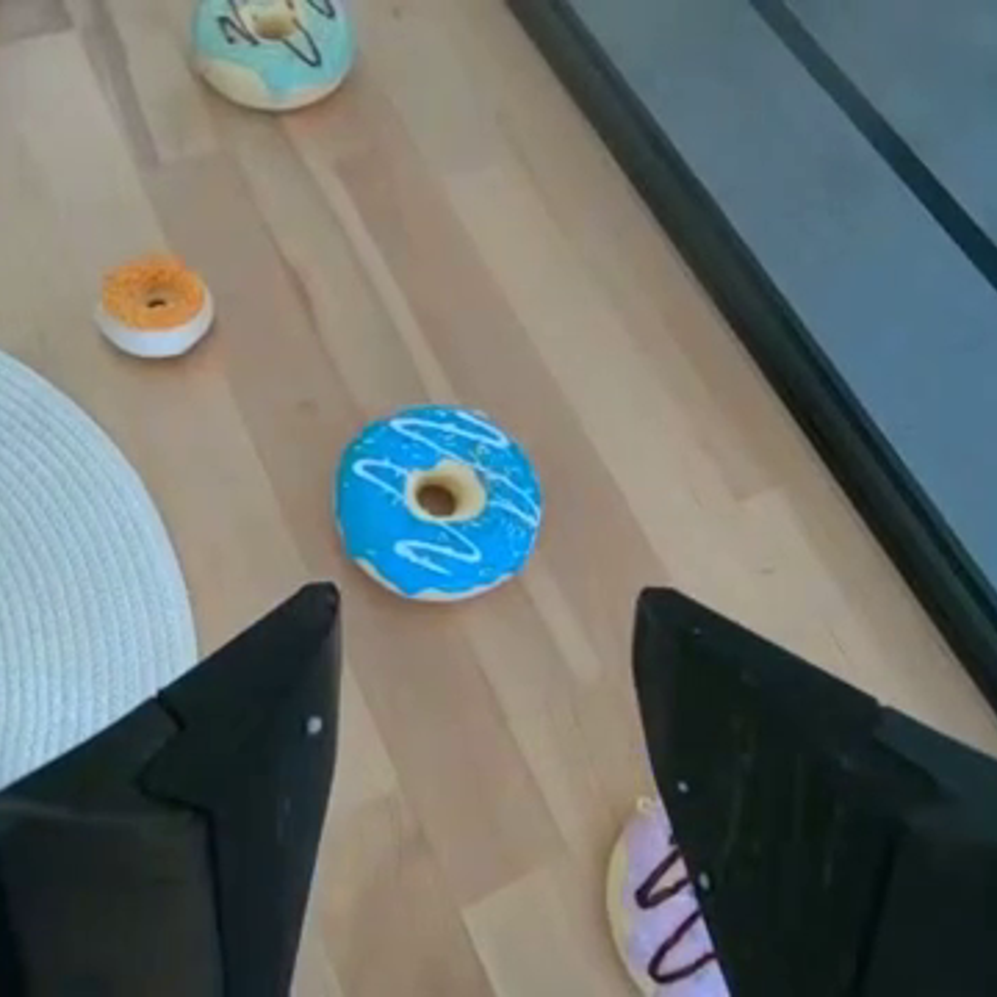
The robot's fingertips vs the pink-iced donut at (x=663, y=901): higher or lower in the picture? Higher.
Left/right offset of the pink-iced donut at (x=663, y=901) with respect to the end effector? Right: 7.8 cm.
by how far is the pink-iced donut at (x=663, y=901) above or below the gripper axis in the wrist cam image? Down: 18.0 cm.
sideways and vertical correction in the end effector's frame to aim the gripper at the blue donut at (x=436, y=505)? Right: 0.2 cm and down: 7.8 cm.
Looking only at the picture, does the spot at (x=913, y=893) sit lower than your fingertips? Yes.
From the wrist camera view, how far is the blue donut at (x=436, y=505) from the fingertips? 26.2 cm.
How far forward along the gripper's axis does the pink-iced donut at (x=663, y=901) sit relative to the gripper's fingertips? 14.2 cm.
